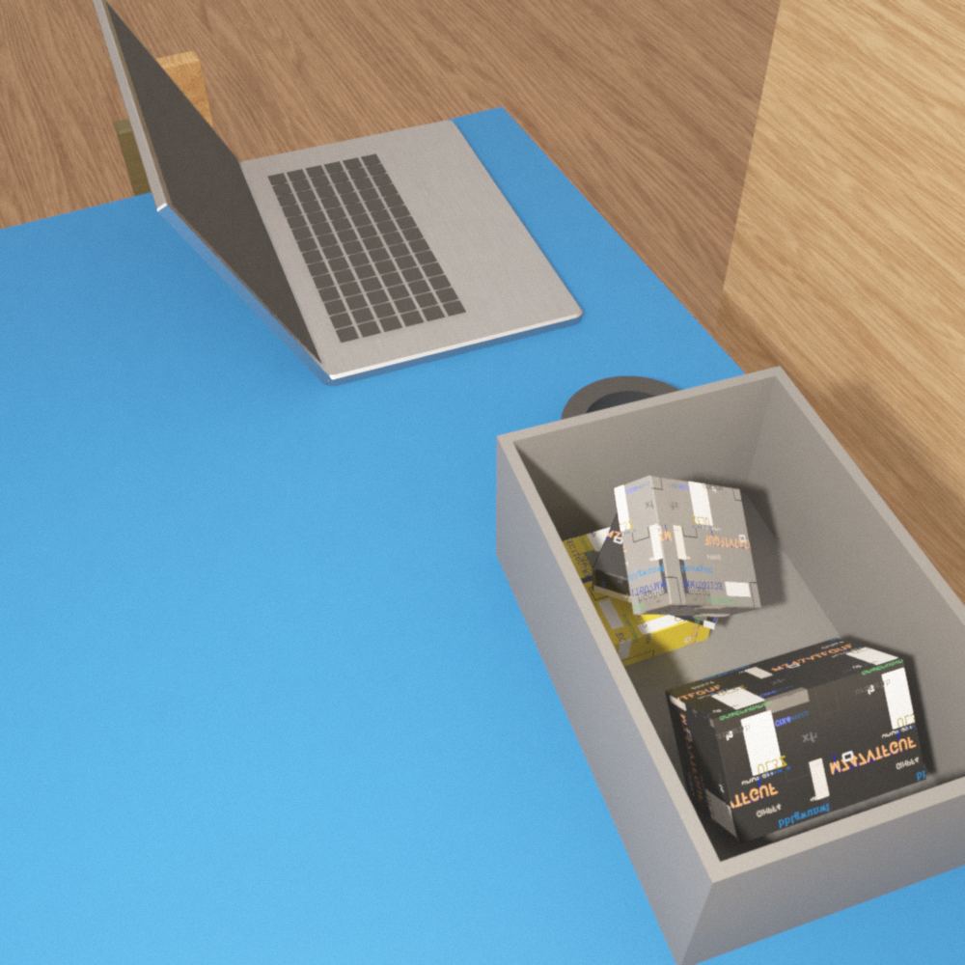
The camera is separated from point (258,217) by 39.4in.
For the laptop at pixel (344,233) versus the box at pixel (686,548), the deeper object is the laptop.
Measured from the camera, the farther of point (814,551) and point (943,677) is point (814,551).
